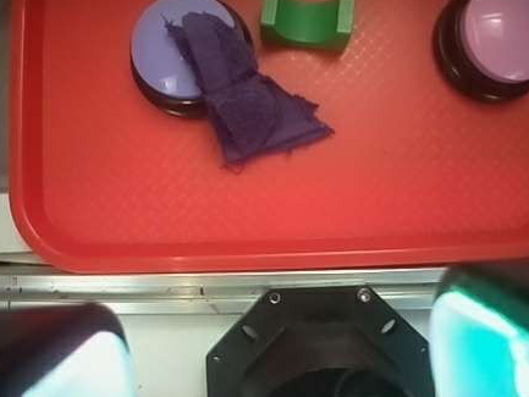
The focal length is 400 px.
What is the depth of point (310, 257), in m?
0.275
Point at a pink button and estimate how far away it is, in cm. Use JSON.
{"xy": [510, 29], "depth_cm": 25.6}
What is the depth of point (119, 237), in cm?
28.4
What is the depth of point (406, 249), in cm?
27.5
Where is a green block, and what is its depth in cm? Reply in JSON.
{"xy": [312, 25], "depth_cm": 27.9}
